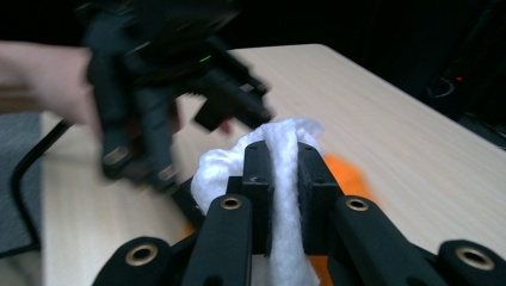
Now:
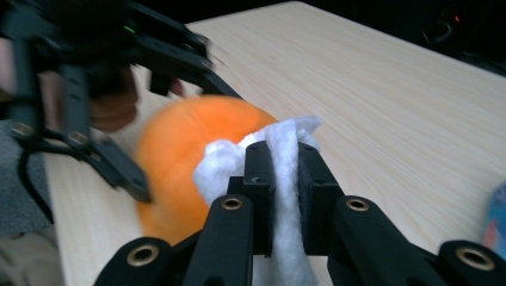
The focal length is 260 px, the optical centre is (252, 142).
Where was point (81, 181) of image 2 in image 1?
[85, 228]
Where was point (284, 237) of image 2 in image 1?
moved
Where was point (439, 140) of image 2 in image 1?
[471, 229]
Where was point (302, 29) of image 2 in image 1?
[327, 76]
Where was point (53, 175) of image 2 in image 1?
[52, 215]
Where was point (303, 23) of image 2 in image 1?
[327, 69]
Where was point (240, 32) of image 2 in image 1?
[265, 69]
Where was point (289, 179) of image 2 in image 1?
moved
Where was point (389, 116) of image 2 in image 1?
[418, 191]
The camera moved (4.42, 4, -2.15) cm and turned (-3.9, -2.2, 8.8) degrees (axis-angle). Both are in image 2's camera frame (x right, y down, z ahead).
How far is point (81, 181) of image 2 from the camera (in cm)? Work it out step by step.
Same point in image 1: (85, 228)
Lens distortion: small
Without the rotation = (85, 228) rotated by (3.9, 2.2, -8.8) degrees = (115, 230)
Disparity in y = 230 − 181 = 49 px
Pixels from centre = 230 − 142 = 88 px
Depth = (focal length × move down − pixels from centre × move ahead) / disparity = (260 × 4 − 88 × (-2.15)) / 49 = (1040 − (-189.2)) / 49 = 1229.2 / 49 = 25.1 cm
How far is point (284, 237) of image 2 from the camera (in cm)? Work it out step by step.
Same point in image 1: it moved, so can't triangulate
Estimated depth ≈ 7.8 cm
